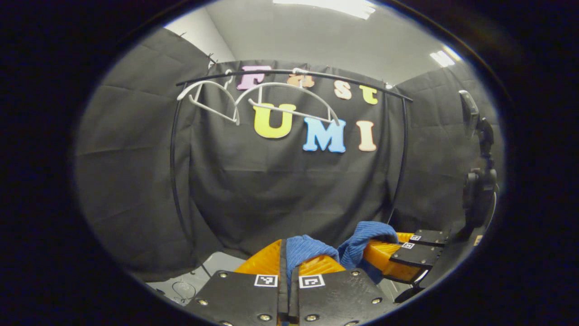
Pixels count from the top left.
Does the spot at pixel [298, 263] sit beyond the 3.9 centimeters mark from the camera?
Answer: yes
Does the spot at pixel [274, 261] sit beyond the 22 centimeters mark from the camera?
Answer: no
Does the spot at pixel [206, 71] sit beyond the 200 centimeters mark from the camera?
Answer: no
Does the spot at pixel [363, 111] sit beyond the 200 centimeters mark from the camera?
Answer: no
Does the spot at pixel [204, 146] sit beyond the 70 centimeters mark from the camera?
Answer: yes
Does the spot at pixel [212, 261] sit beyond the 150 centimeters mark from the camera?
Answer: no
